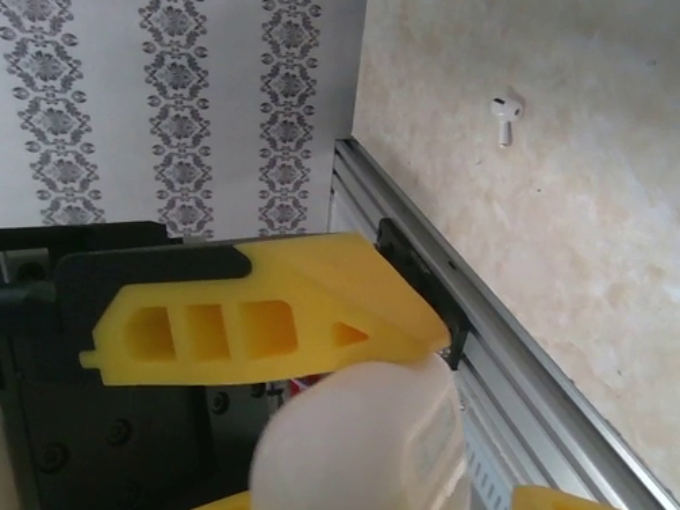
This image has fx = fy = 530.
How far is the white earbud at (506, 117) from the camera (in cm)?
35.0
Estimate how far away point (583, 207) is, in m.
0.303
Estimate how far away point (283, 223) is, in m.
0.777
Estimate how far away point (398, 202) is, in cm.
55.2
